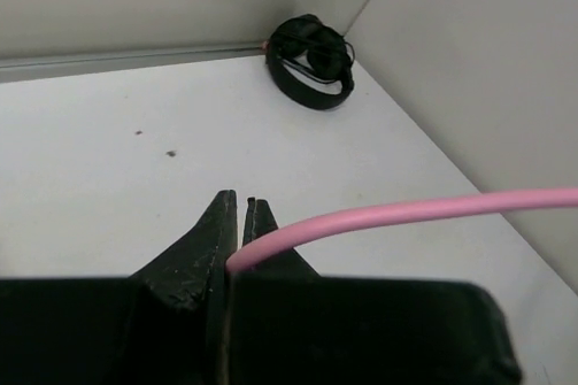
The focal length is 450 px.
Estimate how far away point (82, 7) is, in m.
0.537
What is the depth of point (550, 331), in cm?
65.0
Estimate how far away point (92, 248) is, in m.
0.420
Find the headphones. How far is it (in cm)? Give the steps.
Position in the image: (302, 33)
Opposite edges: (273, 35), (350, 92)
Size in pixels = √((350 - 273)² + (92 - 35)²) = 96 px
True size ≈ 16.4 cm
Depth = focal length · true size / size in pixels = 450 · 16.4 / 96 = 76.9 cm
